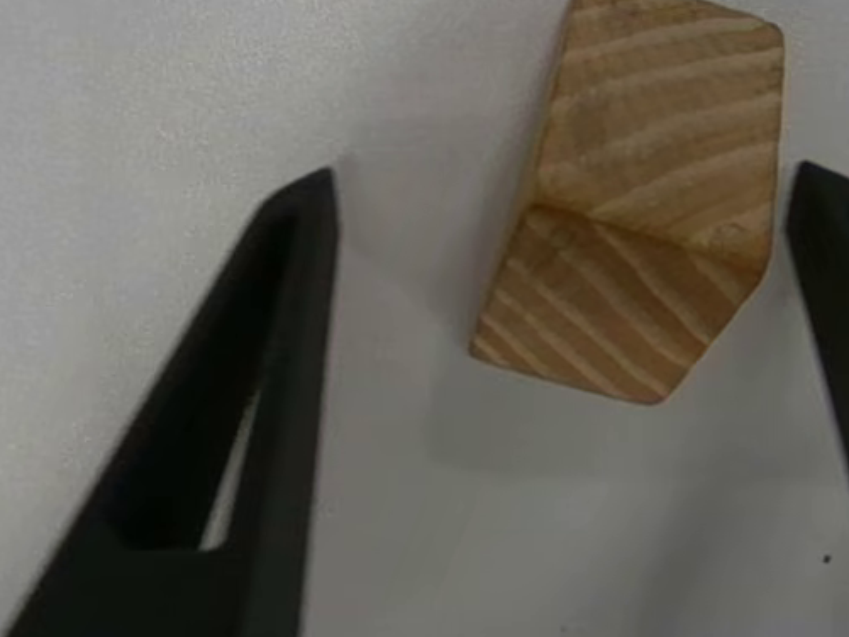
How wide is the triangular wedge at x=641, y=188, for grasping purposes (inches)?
about 1 inch

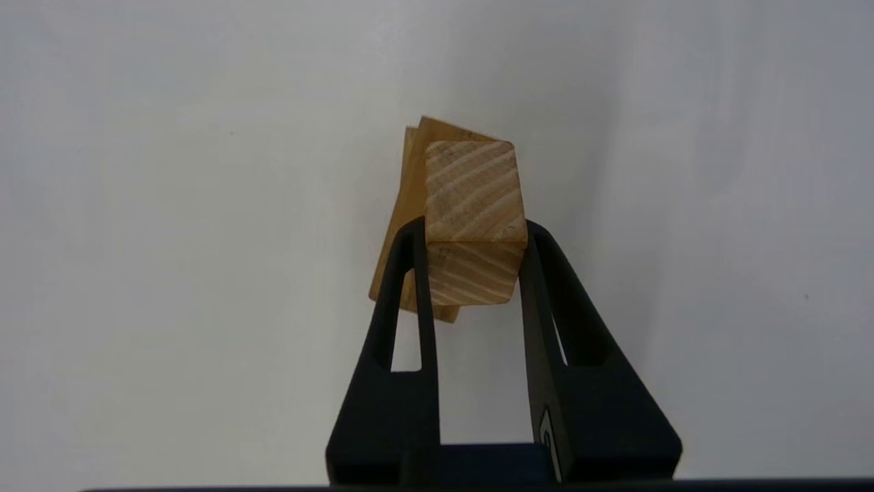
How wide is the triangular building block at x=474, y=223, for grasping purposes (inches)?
about 1 inch

